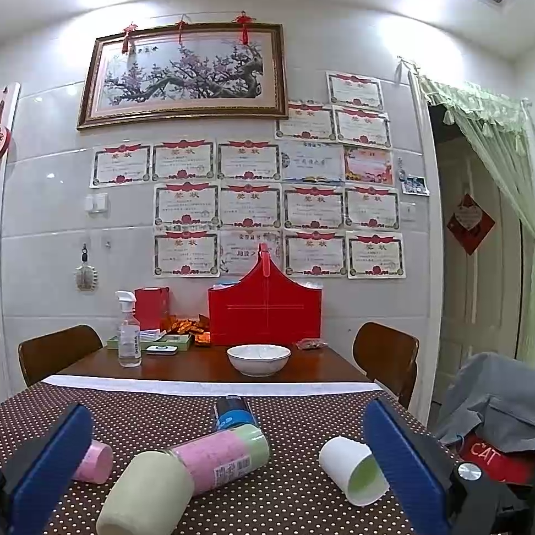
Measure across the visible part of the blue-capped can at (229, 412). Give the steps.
Physical size ~ 5.1 cm
Edges: (216, 414), (250, 410)
Size in the image = sqrt((250 - 216)**2 + (414 - 410)**2) = 34 px
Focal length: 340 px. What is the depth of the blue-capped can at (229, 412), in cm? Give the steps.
Distance = focal length * physical size / size in the image = 340 * 5.1 / 34 = 51.0 cm
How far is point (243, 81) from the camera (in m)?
1.30
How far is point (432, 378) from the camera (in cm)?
141.1
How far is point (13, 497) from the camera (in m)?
0.06
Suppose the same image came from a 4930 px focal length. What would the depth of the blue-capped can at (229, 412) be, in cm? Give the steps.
Distance = focal length * physical size / size in the image = 4930 * 5.1 / 34 = 739.5 cm
